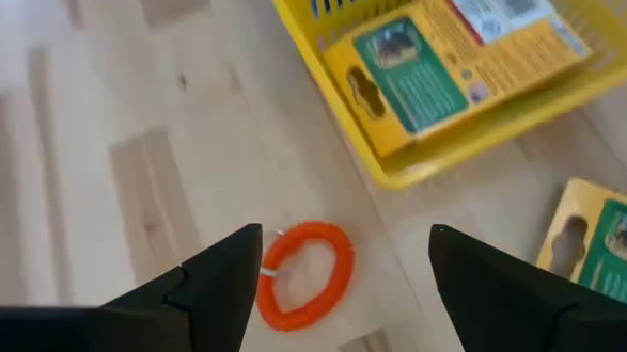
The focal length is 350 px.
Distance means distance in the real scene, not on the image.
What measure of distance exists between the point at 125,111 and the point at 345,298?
17.5 centimetres

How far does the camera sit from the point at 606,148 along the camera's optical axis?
0.176 m

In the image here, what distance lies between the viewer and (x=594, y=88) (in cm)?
12.6

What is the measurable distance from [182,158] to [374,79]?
4.64 inches

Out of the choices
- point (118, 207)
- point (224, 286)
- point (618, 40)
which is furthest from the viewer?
point (118, 207)

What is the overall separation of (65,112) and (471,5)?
252 mm

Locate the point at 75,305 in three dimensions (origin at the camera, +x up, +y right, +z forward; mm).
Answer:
(-70, -128, 184)

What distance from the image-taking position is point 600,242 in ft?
0.504

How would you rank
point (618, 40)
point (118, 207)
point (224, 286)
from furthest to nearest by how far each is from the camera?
1. point (118, 207)
2. point (618, 40)
3. point (224, 286)

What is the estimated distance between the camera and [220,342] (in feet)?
0.241

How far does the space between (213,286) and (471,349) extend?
63 mm

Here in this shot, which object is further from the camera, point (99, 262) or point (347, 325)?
point (99, 262)

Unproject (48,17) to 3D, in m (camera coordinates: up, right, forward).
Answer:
(0.116, -0.193, 0.251)

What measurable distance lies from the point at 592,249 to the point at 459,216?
5.6cm

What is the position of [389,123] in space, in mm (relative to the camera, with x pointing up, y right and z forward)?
(26, 37, 170)

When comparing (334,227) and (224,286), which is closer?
(224,286)

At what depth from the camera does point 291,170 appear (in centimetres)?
19.3

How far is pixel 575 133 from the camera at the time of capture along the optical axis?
18.1 cm

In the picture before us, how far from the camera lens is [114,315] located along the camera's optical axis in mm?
42

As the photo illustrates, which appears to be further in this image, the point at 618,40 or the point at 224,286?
the point at 618,40

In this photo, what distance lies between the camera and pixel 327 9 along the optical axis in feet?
0.575

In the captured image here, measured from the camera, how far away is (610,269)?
0.493 ft

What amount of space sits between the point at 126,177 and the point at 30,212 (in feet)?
0.202
